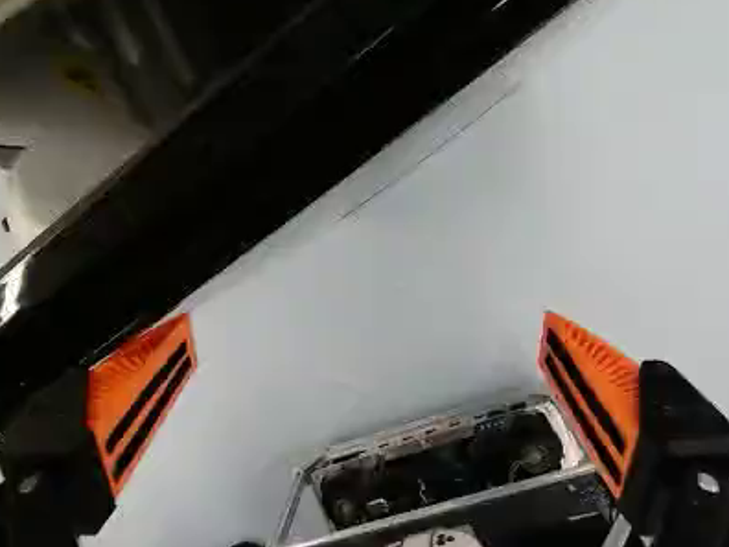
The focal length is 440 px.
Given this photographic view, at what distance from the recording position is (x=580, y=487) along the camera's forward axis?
64.2 cm

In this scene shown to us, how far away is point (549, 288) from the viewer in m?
0.901

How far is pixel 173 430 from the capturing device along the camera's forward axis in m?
1.075

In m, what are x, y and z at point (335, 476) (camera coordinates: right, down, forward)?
(-0.058, 0.407, 0.938)

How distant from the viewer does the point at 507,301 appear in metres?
0.917

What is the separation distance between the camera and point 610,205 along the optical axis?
2.797 feet

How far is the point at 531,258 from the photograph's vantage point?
35.13 inches

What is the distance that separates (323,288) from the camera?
37.76 inches

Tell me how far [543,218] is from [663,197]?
0.225 metres

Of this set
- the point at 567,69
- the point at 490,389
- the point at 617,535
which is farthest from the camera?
the point at 490,389

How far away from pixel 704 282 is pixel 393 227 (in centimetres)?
61.7

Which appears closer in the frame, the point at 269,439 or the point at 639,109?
the point at 639,109

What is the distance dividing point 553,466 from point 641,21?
829 mm

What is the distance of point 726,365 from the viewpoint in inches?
35.23

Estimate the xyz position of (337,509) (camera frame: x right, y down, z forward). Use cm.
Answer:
(-5.2, 45.7, 91.0)

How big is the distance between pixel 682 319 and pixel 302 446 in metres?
0.839

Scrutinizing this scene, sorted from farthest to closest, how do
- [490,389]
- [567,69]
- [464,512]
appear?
[490,389] > [567,69] > [464,512]

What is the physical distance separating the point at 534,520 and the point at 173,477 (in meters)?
0.835

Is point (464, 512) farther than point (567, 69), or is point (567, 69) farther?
point (567, 69)

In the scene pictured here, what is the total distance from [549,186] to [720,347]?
1.528ft

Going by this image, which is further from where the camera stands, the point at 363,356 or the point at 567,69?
the point at 363,356

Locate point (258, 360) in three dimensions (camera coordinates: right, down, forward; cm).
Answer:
(-23.8, 19.1, 101.2)

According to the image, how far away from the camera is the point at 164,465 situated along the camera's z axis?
1.096m
